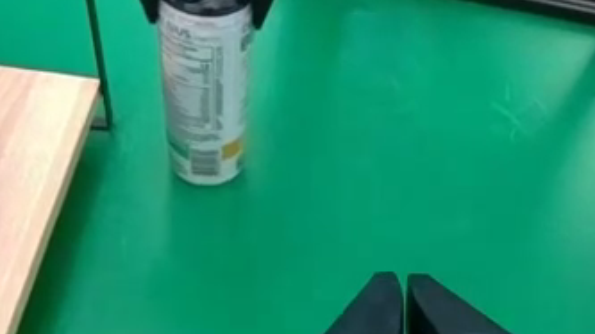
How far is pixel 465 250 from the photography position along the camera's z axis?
16.98 inches

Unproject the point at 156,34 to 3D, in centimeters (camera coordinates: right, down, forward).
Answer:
(-12.7, -12.0, 54.9)

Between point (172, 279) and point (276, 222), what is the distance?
8.5cm

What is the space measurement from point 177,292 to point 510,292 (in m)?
0.237

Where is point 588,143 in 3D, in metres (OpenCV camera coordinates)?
(0.277, -0.022, 0.528)

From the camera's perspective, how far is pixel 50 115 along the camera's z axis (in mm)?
411

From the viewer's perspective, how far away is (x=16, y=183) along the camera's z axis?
36.9 cm

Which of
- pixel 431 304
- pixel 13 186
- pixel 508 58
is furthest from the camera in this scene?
pixel 508 58

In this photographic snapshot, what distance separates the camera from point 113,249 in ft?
1.306

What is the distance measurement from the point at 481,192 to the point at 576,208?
0.085 meters

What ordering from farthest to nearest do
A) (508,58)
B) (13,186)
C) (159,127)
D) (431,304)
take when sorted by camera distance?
(508,58), (159,127), (13,186), (431,304)

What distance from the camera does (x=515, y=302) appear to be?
406mm

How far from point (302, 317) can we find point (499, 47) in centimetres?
38.8

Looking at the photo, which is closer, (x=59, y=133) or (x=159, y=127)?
(x=59, y=133)

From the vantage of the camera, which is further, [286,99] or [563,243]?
[286,99]

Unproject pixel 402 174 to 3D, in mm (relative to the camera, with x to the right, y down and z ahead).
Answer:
(88, 6, 475)

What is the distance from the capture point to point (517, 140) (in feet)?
1.703

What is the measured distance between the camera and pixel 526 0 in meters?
0.655

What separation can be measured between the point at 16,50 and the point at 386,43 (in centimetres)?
33.4

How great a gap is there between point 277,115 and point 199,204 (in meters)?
0.114

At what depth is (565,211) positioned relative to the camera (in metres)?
0.470

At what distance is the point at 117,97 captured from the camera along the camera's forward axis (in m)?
0.493

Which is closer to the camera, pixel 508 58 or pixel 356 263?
pixel 356 263
